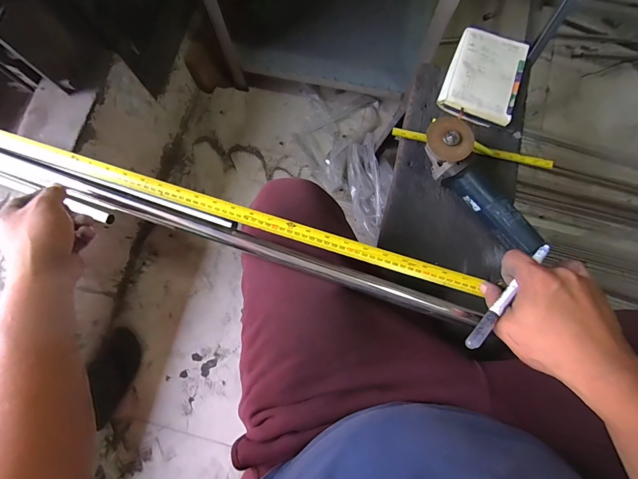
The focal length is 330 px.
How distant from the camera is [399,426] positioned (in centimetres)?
33.1

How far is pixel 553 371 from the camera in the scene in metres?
0.306

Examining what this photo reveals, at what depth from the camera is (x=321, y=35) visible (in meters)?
1.158

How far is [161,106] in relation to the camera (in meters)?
1.011

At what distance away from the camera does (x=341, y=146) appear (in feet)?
3.510

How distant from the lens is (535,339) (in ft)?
1.020

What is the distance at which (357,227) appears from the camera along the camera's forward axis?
107.4cm

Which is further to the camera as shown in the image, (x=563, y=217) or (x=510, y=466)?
(x=563, y=217)

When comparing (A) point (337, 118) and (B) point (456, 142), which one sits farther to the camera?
(A) point (337, 118)

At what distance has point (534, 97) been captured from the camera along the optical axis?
1.178 meters

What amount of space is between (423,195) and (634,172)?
0.879 metres

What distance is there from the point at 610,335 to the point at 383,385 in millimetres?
233

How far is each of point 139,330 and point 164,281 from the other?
16.4 cm

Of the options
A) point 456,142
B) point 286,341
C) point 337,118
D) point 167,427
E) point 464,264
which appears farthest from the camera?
point 337,118

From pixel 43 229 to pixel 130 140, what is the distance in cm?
65.7

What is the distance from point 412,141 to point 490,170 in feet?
0.543

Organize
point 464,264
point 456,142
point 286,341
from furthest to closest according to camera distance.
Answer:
point 464,264 → point 456,142 → point 286,341

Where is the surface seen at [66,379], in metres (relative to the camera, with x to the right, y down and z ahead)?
(-0.254, 0.141, 0.335)

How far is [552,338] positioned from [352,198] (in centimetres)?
81.8

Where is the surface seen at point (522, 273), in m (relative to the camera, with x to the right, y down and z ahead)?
(0.208, 0.034, 0.339)

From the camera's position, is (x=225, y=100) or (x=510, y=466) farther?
(x=225, y=100)

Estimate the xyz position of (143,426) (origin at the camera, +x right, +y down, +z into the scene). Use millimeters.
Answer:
(-518, 551, 979)

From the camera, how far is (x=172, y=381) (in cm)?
100.4
